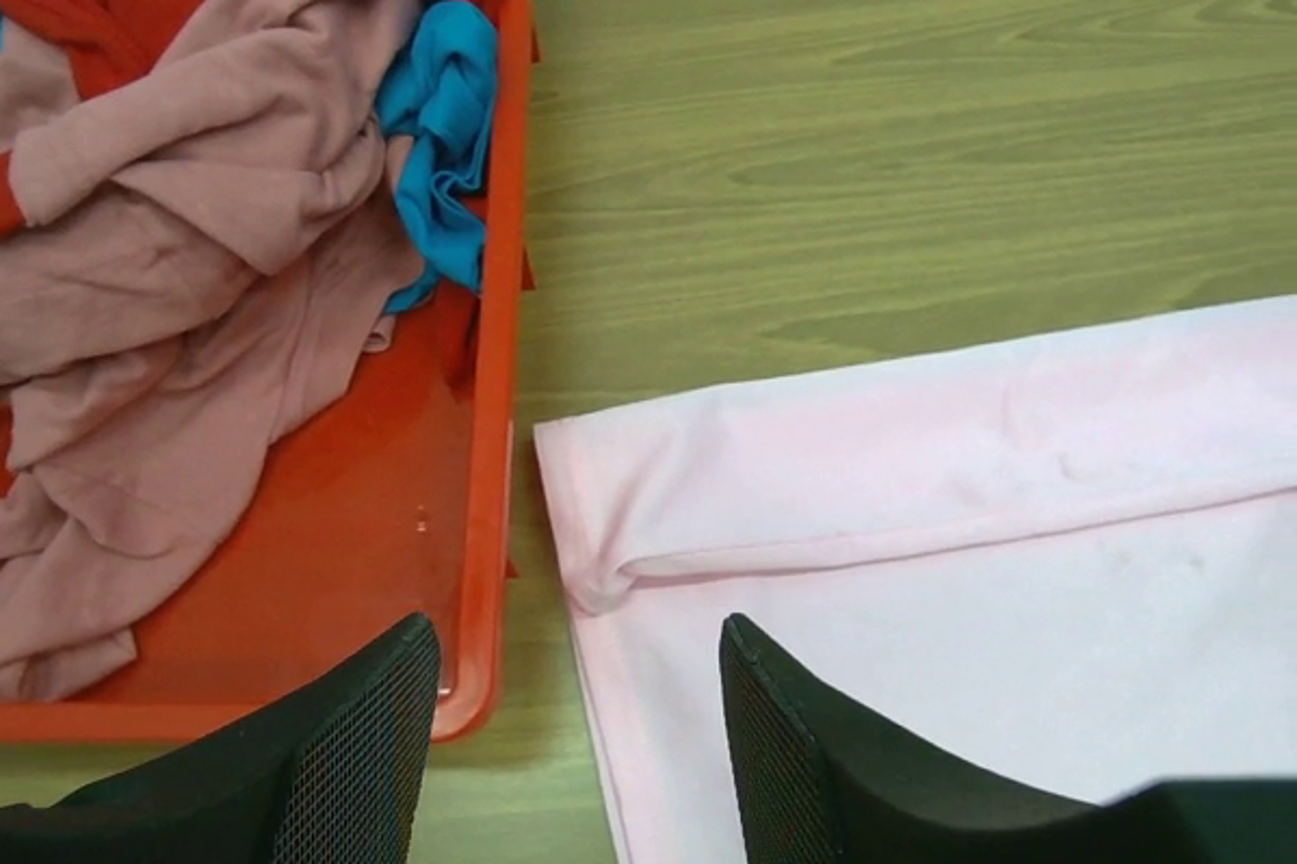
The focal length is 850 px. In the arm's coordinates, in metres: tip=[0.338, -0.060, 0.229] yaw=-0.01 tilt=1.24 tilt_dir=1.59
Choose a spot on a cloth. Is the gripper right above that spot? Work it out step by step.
Cloth: at (1025, 544)
Where the gripper would land: (639, 757)
Error right in the image ≈ 0.165 m
Error up in the image ≈ 0.086 m
Image right, in the arm's axes = (cos(yaw), sin(yaw)) = (cos(-0.01), sin(-0.01)) = (1.000, -0.010)
Image up, in the arm's axes = (-sin(yaw), cos(yaw)) = (0.010, 1.000)
Move = error right × image right + error up × image up = 0.165 × (1.000, -0.010) + 0.086 × (0.010, 1.000) = (0.166, 0.084) m
Goal = tip + move = (0.338, -0.060) + (0.166, 0.084) = (0.504, 0.024) m
Length of the move = √(0.166² + 0.084²) = 0.186 m
Lined up (within 0.02 m)? 0.186 ≥ 0.02, so no
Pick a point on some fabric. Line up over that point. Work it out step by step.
Fabric: at (182, 306)
Where the gripper would land: (639, 757)
Error right in the image ≈ -0.177 m
Error up in the image ≈ 0.168 m
Image right, in the arm's axes = (cos(yaw), sin(yaw)) = (cos(-0.01), sin(-0.01)) = (1.000, -0.010)
Image up, in the arm's axes = (-sin(yaw), cos(yaw)) = (0.010, 1.000)
Move = error right × image right + error up × image up = -0.177 × (1.000, -0.010) + 0.168 × (0.010, 1.000) = (-0.175, 0.170) m
Goal = tip + move = (0.338, -0.060) + (-0.175, 0.170) = (0.163, 0.110) m
Length of the move = √((-0.175)² + 0.170²) = 0.244 m
Lined up before moving (within 0.02 m)? 0.244 ≥ 0.02, so no
